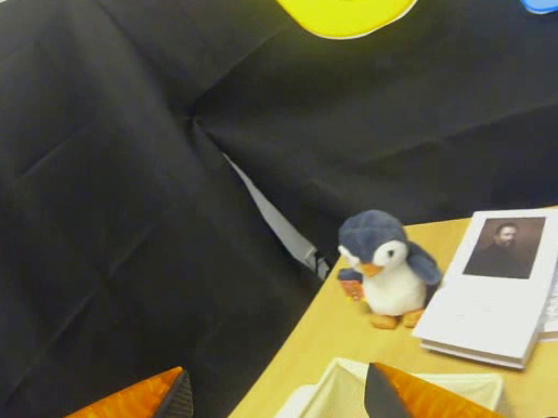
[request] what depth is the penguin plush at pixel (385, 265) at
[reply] Close to 19.0 inches.
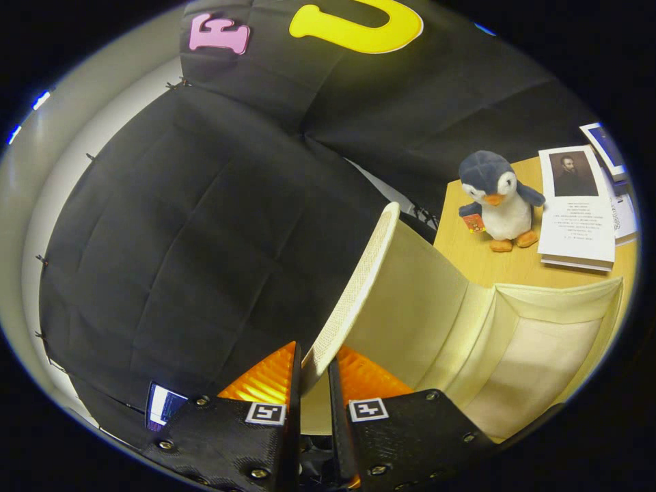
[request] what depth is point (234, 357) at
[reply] Close to 26.2 inches.
